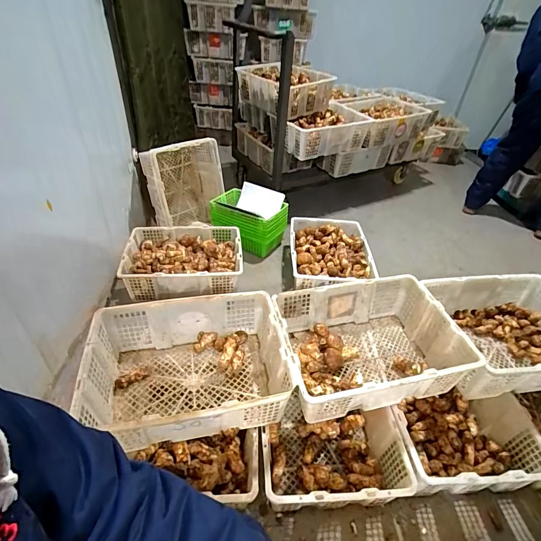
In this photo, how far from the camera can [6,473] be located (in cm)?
18.5

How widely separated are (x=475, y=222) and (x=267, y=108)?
4.944 ft

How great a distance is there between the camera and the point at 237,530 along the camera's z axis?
344 mm

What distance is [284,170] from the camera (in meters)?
2.031

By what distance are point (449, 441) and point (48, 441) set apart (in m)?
1.024

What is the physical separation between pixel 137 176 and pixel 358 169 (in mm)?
1326

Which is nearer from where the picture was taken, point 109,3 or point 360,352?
point 360,352

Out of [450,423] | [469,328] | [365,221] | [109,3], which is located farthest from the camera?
[365,221]

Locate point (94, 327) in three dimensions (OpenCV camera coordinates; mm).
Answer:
(-450, 145, 838)

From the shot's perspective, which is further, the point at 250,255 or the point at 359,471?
the point at 250,255

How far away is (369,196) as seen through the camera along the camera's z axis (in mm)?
2420

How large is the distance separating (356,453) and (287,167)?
5.205ft

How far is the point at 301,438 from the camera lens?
3.149ft

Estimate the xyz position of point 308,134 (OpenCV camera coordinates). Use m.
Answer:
(0.189, -0.683, 1.649)

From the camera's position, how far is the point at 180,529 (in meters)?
0.314

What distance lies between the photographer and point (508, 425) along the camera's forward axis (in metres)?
0.966

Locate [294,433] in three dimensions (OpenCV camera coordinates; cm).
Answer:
(7.0, 48.4, 97.4)

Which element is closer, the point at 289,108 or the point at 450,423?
the point at 450,423

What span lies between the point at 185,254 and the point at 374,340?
2.902 feet

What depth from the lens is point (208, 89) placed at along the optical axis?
2.469m

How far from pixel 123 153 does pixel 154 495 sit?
1563mm

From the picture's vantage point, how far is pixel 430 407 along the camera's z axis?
40.72 inches

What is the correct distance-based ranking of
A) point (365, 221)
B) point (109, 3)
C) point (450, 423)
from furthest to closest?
point (365, 221), point (109, 3), point (450, 423)
